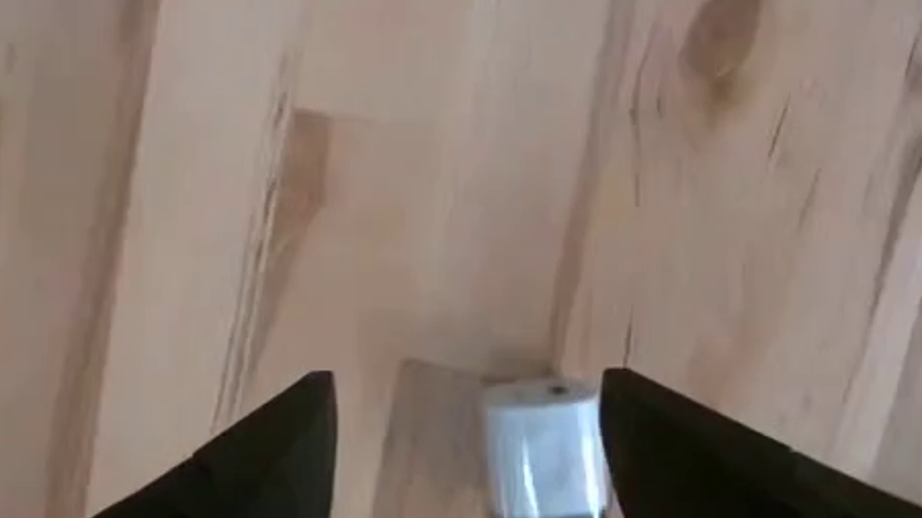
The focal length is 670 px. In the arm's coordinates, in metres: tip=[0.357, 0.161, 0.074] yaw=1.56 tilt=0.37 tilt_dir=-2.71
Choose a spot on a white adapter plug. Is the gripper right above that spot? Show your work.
White adapter plug: at (546, 465)
Spot straight below the gripper: (506, 340)
Offset right in the image ≈ 0.011 m
Offset up in the image ≈ -0.027 m
Image right, in the arm's axes = (cos(yaw), sin(yaw)) = (cos(1.56), sin(1.56)) = (0.011, 1.000)
Image up, in the arm's axes = (-sin(yaw), cos(yaw)) = (-1.000, 0.011)
Move = offset right · image right + offset up · image up = 0.011 · (0.011, 1.000) + (-0.027) · (-1.000, 0.011) = (0.027, 0.011) m
Target = tip + move = (0.357, 0.161) + (0.027, 0.011) = (0.384, 0.172) m
Length of the move = √(0.027² + 0.011²) = 0.029 m
Lined up (within 0.02 m)? 0.029 ≥ 0.02, so no
